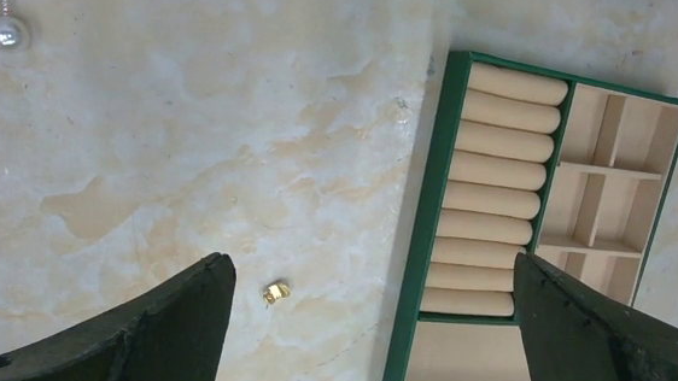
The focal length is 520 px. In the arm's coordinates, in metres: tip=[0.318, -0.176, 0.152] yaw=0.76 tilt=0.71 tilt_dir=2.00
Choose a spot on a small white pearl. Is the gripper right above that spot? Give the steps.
Small white pearl: at (6, 28)
Going straight down, the gripper lands at: (302, 181)
Offset right in the image ≈ -0.126 m
Offset up in the image ≈ 0.074 m
Image right, in the arm's axes = (cos(yaw), sin(yaw)) = (cos(0.76), sin(0.76)) = (0.725, 0.689)
Image up, in the arm's axes = (-sin(yaw), cos(yaw)) = (-0.689, 0.725)
Move = offset right × image right + offset up × image up = -0.126 × (0.725, 0.689) + 0.074 × (-0.689, 0.725) = (-0.142, -0.033) m
New position = tip + move = (0.318, -0.176) + (-0.142, -0.033) = (0.176, -0.209) m
Length of the move = √((-0.142)² + (-0.033)²) = 0.146 m
Lined up (within 0.02 m)? 0.146 ≥ 0.02, so no
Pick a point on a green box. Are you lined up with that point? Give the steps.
Green box: at (617, 136)
Going straight down, the gripper lands at: (302, 181)
Offset right in the image ≈ 0.188 m
Offset up in the image ≈ 0.022 m
Image right, in the arm's axes = (cos(yaw), sin(yaw)) = (cos(0.76), sin(0.76)) = (0.725, 0.689)
Image up, in the arm's axes = (-sin(yaw), cos(yaw)) = (-0.689, 0.725)
Move = offset right × image right + offset up × image up = 0.188 × (0.725, 0.689) + 0.022 × (-0.689, 0.725) = (0.121, 0.145) m
New position = tip + move = (0.318, -0.176) + (0.121, 0.145) = (0.439, -0.031) m
Length of the move = √(0.121² + 0.145²) = 0.189 m
Lined up (within 0.02 m)? 0.189 ≥ 0.02, so no
